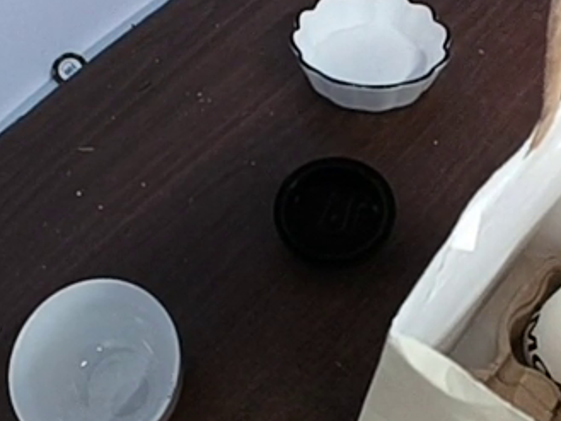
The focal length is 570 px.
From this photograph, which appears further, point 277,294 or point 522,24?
point 522,24

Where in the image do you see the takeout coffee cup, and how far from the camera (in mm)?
[560, 341], 285 mm

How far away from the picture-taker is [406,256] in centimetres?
42.0

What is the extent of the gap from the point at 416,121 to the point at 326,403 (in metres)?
0.255

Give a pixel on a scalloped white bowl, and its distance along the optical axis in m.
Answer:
(372, 48), 0.528 m

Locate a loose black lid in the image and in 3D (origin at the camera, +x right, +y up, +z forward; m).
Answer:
(335, 210), at (0.041, 0.000, 0.435)

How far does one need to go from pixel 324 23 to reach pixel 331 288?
0.267 metres

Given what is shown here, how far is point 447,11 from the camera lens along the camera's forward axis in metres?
0.569

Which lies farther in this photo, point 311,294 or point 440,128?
point 440,128

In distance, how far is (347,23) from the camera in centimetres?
54.3

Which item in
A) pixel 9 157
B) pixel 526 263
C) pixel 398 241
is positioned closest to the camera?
pixel 526 263

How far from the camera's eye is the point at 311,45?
52.5 centimetres

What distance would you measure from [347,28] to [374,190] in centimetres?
19.9

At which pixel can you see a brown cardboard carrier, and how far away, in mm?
[522,379], 319 mm

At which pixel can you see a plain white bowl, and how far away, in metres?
(92, 367), 0.372 metres

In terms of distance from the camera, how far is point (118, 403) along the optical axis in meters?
0.363

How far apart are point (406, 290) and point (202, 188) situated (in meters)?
0.185

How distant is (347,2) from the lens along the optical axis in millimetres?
533

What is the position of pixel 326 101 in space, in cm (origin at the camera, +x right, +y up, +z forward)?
(4.1, 9.8, 51.0)

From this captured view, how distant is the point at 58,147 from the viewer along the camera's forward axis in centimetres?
51.5

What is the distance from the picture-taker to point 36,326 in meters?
0.352

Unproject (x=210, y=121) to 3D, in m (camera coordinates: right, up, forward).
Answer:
(-0.062, 0.080, 0.509)
